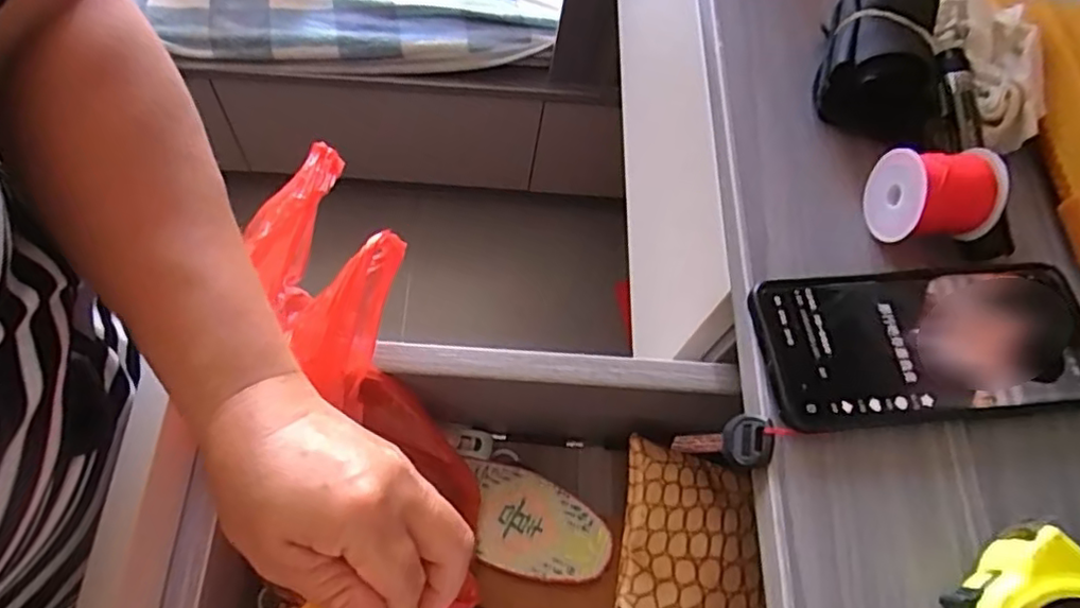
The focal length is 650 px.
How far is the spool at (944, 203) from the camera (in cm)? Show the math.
Opposite edges: (861, 198), (1008, 198)
Physical span ≈ 7.9 cm
Apparent span = 1008 − 861 = 147 px
Distance = focal length × physical span / apparent span = 650 × 7.9 / 147 = 34.9 cm
